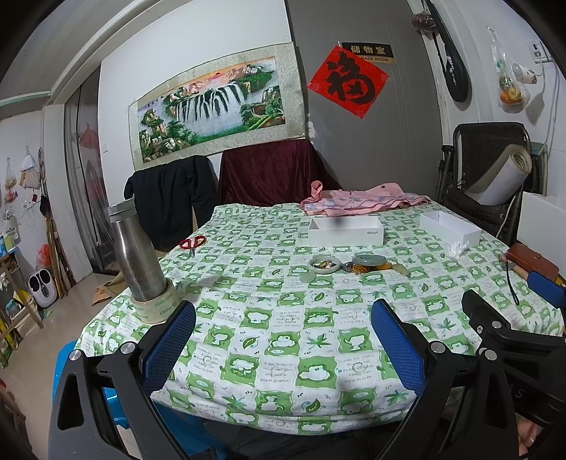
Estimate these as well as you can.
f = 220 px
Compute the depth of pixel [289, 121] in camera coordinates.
That's 98.9 cm.
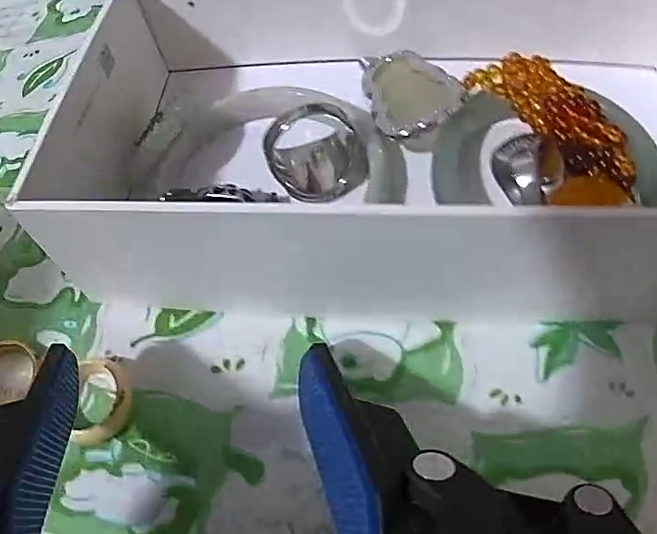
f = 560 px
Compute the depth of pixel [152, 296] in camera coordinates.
That's 13.6 cm.
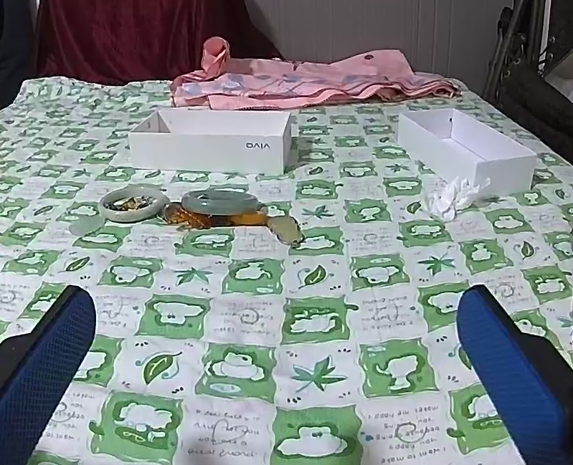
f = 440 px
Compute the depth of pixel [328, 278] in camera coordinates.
That's 33.0 cm.
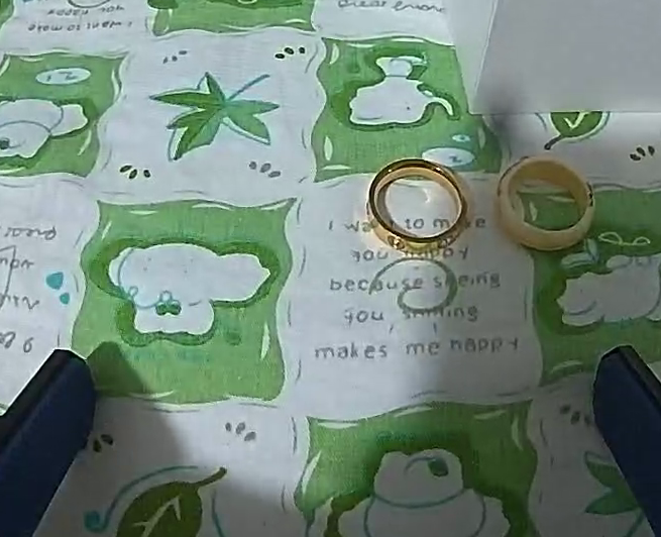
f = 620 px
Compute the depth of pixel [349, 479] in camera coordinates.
That's 10.8 cm.
